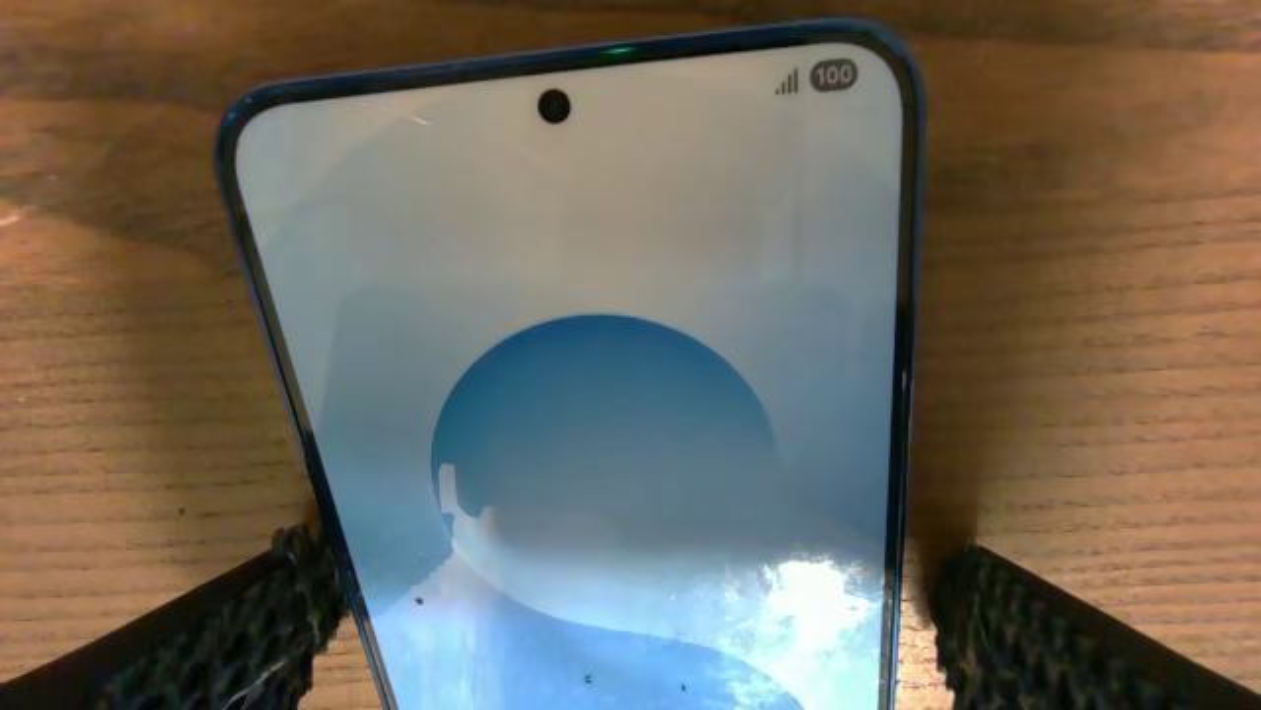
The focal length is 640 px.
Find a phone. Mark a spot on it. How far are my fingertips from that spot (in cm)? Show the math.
Where the fingertips would meet: at (630, 583), depth ~ 9.5 cm
Phone: at (576, 239), depth ~ 7.1 cm
Ahead = object depth - fingertip depth = 7.1 - 9.5 = -2.4 cm
Right of the fingertips ~ -0.6 cm
Down from the fingertips ~ -4.7 cm
Distance = sqrt(ahead**2 + right**2 + down**2) = sqrt((-2.4)**2 + (-0.6)**2 + (-4.7)**2) = 5.3 cm
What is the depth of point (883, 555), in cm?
8.6
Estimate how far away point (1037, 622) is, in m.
0.074
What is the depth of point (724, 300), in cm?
7.3
